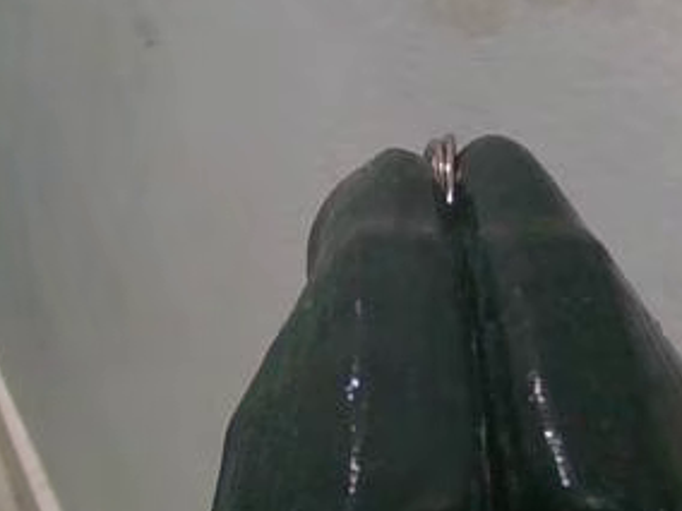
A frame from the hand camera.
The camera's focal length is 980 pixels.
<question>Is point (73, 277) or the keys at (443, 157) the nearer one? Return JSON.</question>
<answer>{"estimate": "keys at (443, 157)"}</answer>
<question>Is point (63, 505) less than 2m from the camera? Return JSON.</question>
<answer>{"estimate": true}</answer>
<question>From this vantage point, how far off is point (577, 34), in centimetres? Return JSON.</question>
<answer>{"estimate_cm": 24.7}</answer>
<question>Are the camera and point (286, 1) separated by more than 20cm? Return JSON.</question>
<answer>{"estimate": true}</answer>
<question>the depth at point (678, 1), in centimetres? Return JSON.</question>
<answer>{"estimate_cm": 21.7}</answer>
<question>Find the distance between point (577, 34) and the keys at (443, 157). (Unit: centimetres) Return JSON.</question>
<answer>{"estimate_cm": 16.4}</answer>
